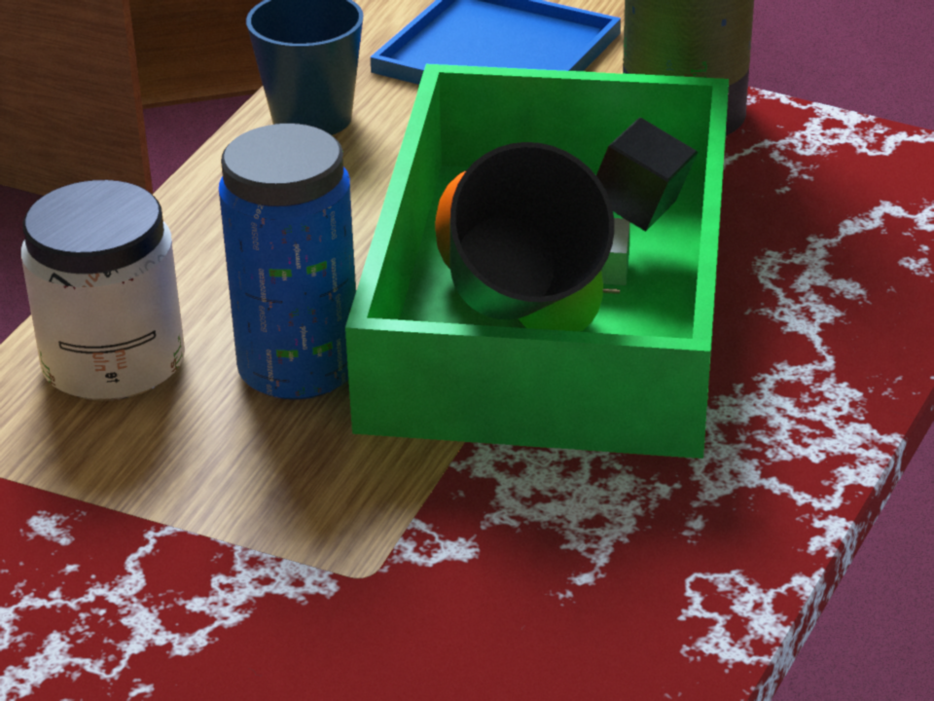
### Distance of the block located at <644, 172> from the lens?
1.28 meters.

### In three-dimensional space, how far apart are the point at <691, 634> and the block located at <644, 172>?
0.33 meters.

### How far from the camera would you say the tray located at <496, 37> is?
1.57 meters.

